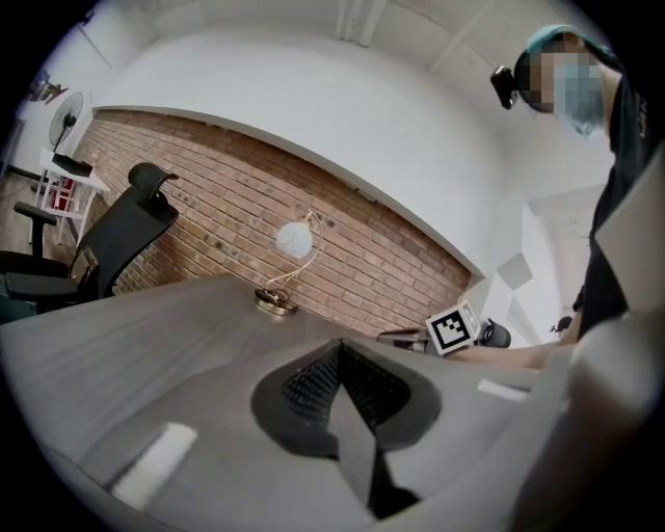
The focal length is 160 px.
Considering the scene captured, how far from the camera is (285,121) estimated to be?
58.6 centimetres

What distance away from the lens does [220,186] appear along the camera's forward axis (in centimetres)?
66.9

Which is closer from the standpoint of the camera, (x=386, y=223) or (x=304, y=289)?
(x=304, y=289)

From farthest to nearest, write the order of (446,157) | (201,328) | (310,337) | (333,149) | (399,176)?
1. (446,157)
2. (399,176)
3. (333,149)
4. (310,337)
5. (201,328)

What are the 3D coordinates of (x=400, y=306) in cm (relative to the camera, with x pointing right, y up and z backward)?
(38.1, -24.6, -85.1)

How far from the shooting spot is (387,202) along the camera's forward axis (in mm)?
734

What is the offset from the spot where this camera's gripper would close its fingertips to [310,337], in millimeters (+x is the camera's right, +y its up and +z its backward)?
(-92, -199, -395)

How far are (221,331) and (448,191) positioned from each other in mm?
1179

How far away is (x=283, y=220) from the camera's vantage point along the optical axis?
28.82 inches

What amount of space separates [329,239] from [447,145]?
102.0cm

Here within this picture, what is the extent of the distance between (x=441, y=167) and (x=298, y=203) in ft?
2.819

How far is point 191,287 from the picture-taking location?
36.7cm

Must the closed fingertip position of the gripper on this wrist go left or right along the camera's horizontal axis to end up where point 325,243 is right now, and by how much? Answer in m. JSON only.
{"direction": "left", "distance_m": 0.053}

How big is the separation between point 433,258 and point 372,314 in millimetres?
522

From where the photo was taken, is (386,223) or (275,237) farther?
(386,223)

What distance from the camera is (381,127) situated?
673 mm

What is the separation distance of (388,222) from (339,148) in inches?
18.06

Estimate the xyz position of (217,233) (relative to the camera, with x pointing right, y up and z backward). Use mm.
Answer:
(-590, 154, -676)

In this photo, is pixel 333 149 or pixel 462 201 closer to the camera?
pixel 333 149

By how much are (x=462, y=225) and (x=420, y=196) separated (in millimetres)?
354

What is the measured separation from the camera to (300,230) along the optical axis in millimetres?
523

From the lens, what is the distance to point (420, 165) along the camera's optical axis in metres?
0.715

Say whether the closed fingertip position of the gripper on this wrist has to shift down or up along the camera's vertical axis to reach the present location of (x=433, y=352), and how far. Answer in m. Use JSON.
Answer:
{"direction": "down", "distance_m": 0.101}

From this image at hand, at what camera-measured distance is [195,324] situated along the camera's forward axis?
10.16 inches

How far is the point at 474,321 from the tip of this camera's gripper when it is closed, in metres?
0.249

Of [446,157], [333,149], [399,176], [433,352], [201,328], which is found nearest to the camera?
[433,352]

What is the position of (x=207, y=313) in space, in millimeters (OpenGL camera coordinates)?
(-318, -124, -318)
